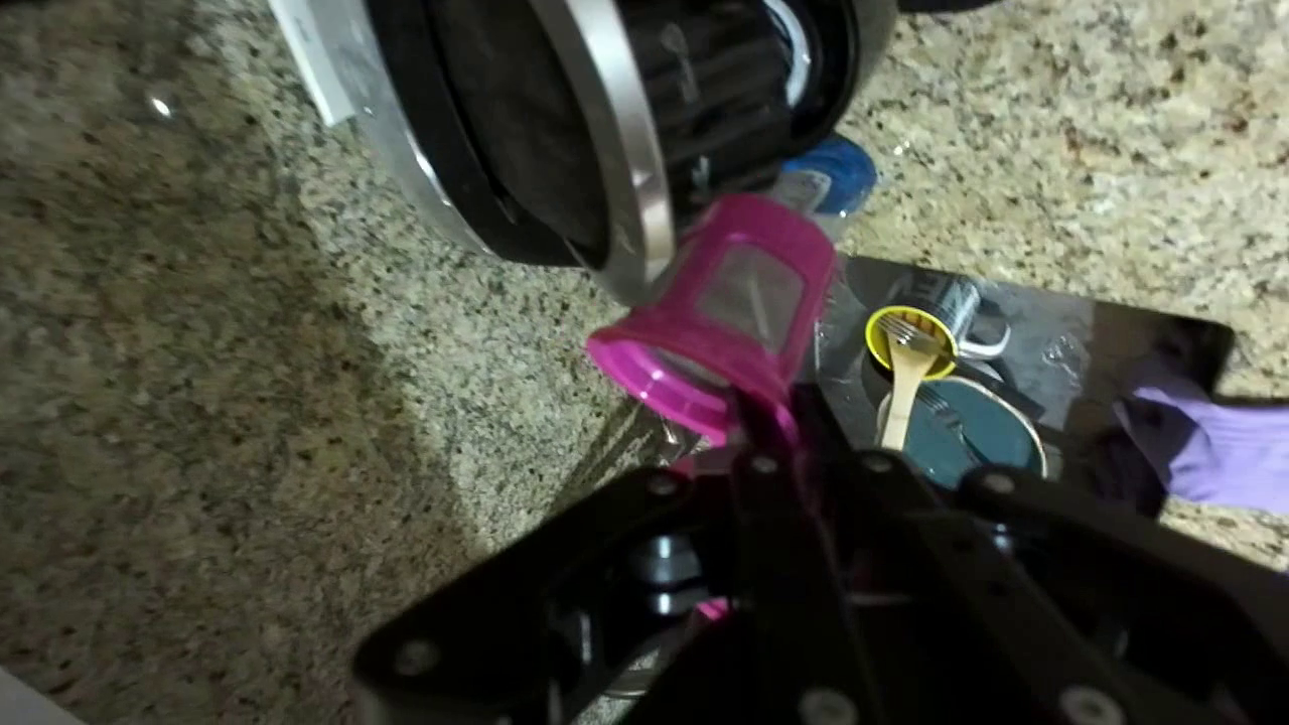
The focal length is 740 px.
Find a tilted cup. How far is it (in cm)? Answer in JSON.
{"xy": [696, 321], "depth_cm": 15.6}
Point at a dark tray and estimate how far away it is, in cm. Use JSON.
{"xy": [1157, 348], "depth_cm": 59.9}
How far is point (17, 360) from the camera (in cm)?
38.1
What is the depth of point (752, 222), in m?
0.17
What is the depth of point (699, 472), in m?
0.13
